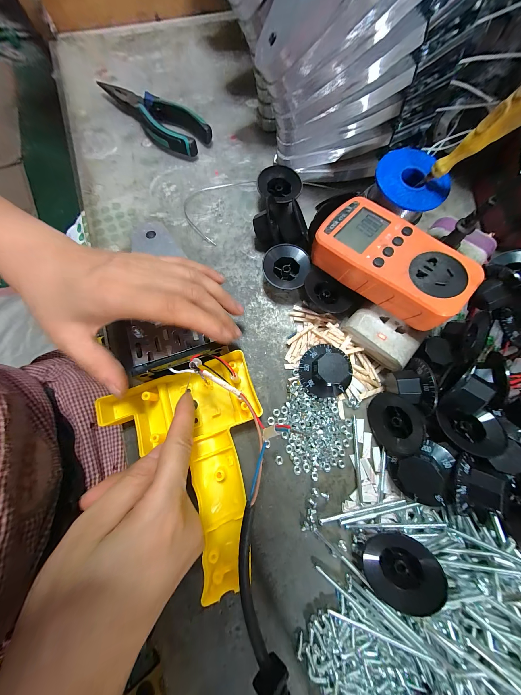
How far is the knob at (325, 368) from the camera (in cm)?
19.7
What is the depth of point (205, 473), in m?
0.158
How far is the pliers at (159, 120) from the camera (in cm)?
27.0
